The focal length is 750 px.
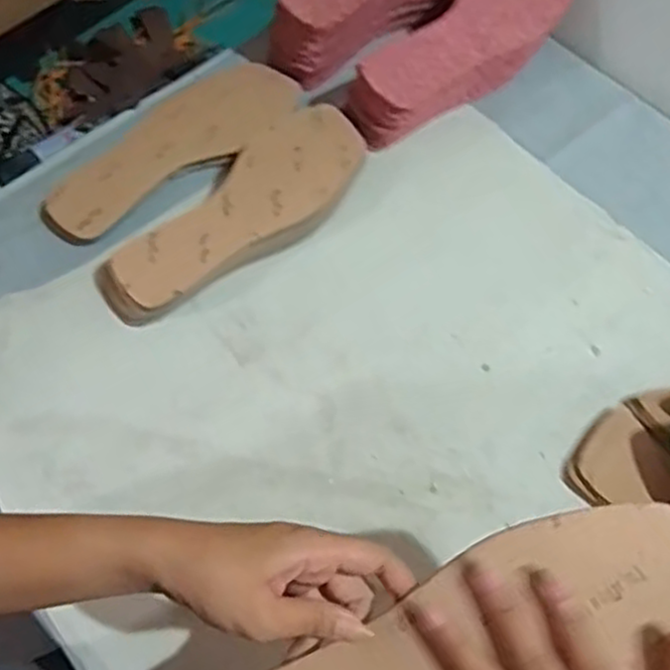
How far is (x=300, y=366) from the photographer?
0.591 metres

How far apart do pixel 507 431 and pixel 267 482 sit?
0.610 ft

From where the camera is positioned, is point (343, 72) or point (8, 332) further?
point (343, 72)

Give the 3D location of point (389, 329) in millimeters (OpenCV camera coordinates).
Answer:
(41, -5, 615)

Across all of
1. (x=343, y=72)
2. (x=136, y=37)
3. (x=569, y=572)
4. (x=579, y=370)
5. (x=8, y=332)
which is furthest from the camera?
(x=136, y=37)

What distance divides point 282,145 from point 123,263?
0.570ft

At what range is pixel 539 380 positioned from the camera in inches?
24.24

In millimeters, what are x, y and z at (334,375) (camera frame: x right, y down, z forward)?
(-2, 32, 591)

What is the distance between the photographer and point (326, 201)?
61.9 cm

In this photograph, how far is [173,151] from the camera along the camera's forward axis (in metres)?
0.650

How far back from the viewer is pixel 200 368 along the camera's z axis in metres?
0.577

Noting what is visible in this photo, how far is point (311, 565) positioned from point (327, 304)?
29.2 cm

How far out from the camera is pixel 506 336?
0.630 meters

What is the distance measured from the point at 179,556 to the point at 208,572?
0.051 ft

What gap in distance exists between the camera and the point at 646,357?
63.0cm

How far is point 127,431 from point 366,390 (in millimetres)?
186

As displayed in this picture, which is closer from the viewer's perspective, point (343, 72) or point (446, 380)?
point (446, 380)

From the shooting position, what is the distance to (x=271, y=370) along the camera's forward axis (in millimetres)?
586

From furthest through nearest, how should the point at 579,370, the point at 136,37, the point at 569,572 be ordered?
1. the point at 136,37
2. the point at 579,370
3. the point at 569,572

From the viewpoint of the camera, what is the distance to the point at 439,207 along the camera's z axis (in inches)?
26.53

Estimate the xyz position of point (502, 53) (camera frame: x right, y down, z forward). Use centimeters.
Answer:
(13.9, -23.9, 66.9)

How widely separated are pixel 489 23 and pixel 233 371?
0.370 metres

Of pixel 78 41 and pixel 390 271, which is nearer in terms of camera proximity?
pixel 390 271
